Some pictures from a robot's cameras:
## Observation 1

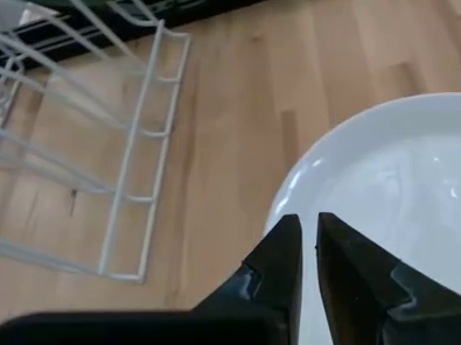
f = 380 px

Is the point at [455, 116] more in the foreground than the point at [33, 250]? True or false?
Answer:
true
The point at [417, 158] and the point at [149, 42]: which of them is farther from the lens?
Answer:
the point at [149, 42]
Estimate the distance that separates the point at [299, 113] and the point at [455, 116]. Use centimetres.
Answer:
13.6 centimetres
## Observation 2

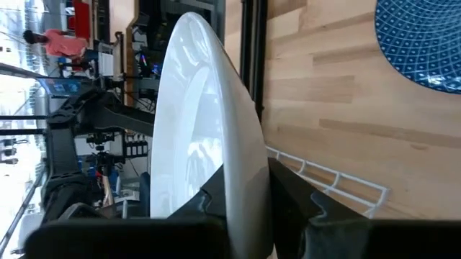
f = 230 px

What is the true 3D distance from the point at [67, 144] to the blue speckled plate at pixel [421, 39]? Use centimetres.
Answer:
51.4 centimetres
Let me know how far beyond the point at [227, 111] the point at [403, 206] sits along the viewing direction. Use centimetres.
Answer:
22.5 centimetres
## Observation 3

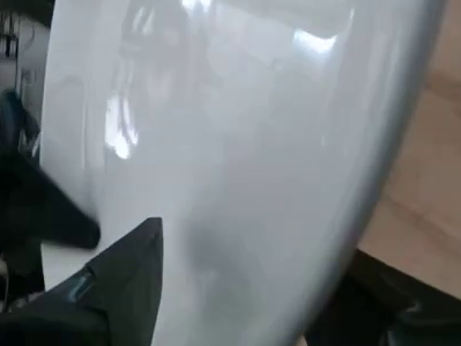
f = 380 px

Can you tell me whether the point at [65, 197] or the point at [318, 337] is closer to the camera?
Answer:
the point at [318, 337]
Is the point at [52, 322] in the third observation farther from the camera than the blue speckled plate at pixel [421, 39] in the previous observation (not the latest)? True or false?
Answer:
false
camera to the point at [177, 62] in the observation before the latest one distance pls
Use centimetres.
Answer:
19.9 centimetres
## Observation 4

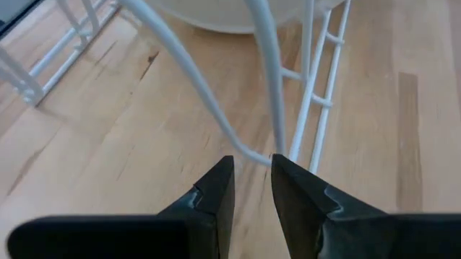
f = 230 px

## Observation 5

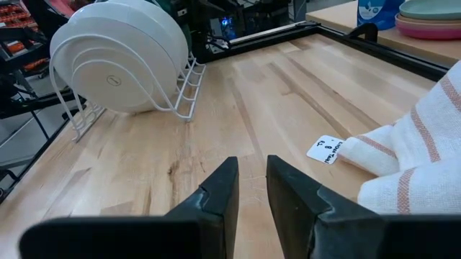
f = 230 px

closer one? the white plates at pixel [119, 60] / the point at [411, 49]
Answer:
the white plates at pixel [119, 60]
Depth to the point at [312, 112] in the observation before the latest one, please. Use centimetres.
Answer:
19.0 centimetres
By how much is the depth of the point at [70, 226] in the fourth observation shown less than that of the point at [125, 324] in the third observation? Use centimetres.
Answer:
2.8 centimetres
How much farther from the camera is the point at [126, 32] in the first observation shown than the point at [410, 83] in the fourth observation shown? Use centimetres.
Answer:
28.5 centimetres
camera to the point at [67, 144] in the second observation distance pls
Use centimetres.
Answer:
37.5 centimetres
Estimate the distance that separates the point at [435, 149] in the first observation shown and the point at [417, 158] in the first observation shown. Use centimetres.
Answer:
1.3 centimetres
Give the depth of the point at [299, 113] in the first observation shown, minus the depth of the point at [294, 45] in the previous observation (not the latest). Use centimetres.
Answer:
12.1 centimetres
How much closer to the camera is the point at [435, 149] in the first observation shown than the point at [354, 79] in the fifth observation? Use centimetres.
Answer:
17.6 centimetres
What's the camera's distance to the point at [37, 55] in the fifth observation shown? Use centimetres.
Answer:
79.8 centimetres
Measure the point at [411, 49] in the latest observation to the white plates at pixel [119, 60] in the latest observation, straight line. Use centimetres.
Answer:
60.0 centimetres
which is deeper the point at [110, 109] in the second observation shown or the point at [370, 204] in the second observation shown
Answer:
the point at [110, 109] in the second observation shown
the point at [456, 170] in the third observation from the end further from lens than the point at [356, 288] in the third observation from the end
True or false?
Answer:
true
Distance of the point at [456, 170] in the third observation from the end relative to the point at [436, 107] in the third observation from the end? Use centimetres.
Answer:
5.3 centimetres
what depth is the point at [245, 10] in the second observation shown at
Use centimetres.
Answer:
55.3 centimetres
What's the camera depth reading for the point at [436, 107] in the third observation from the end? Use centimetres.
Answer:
31.7 centimetres
